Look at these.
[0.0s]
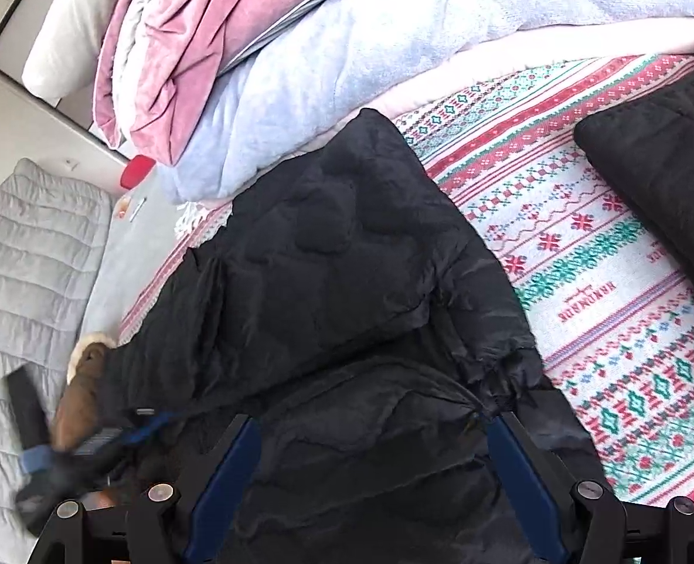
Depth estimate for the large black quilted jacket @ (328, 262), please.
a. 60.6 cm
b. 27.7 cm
b.
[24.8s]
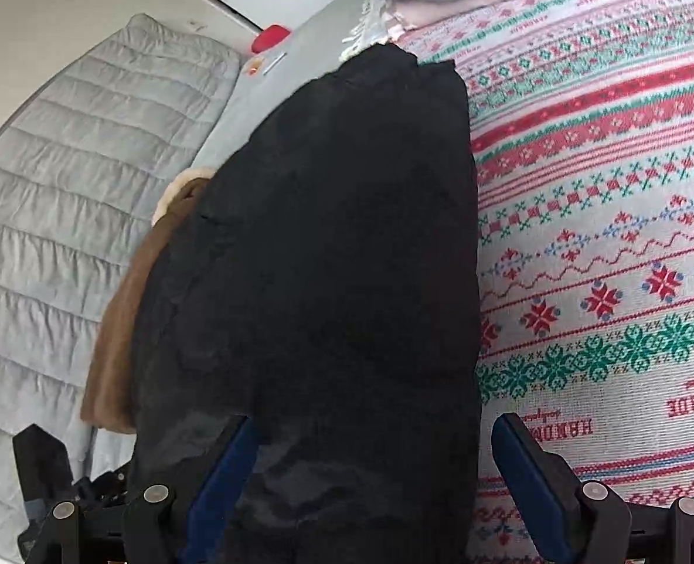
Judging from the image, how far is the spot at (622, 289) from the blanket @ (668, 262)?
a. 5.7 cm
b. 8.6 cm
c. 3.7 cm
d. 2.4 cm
d.
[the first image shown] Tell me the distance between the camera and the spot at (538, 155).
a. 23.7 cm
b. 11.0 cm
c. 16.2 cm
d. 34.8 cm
a.
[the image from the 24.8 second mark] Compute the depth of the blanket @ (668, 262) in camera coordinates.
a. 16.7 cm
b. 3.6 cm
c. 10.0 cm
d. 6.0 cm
c.
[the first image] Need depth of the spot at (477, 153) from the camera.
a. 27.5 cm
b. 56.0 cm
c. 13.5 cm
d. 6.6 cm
a.
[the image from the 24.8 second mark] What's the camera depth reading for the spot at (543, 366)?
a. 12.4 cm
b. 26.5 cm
a.
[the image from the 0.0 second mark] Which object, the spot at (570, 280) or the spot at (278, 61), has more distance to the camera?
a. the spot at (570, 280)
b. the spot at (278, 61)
b.
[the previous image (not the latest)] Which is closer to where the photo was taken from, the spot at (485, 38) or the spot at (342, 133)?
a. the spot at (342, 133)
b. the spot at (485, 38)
b.
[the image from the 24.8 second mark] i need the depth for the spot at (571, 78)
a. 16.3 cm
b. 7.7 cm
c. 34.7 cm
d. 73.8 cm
a.
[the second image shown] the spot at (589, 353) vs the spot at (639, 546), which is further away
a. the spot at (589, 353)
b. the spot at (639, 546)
a.
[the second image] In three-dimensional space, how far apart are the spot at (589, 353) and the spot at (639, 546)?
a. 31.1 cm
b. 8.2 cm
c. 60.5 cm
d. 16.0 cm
b.
